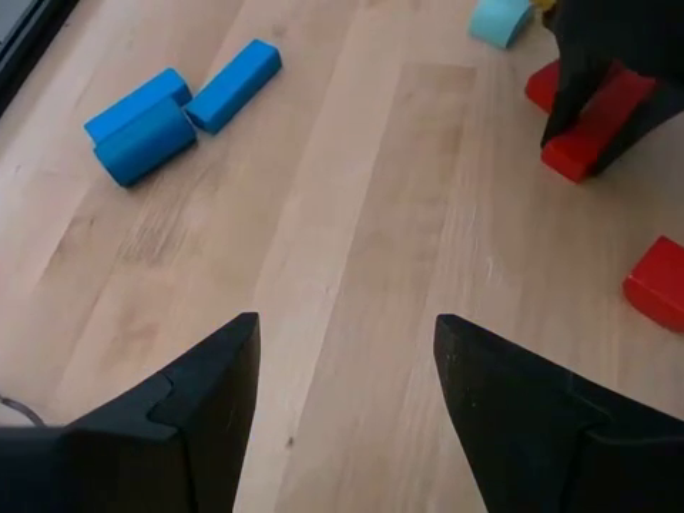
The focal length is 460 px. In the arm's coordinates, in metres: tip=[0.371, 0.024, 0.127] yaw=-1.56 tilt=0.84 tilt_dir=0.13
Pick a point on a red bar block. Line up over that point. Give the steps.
Red bar block: pixel (681, 291)
Spot straight below the gripper: (362, 422)
Error right in the image ≈ 0.149 m
Error up in the image ≈ 0.050 m
Image right, in the arm's axes = (cos(yaw), sin(yaw)) = (cos(-1.56), sin(-1.56)) = (0.011, -1.000)
Image up, in the arm's axes = (-sin(yaw), cos(yaw)) = (1.000, 0.011)
Move = error right × image right + error up × image up = 0.149 × (0.011, -1.000) + 0.050 × (1.000, 0.011) = (0.052, -0.148) m
New position = tip + move = (0.371, 0.024) + (0.052, -0.148) = (0.423, -0.124) m
Distance to move = √(0.052² + (-0.148)²) = 0.157 m
Lined up to begin with (within 0.02 m)? 0.157 ≥ 0.02, so no
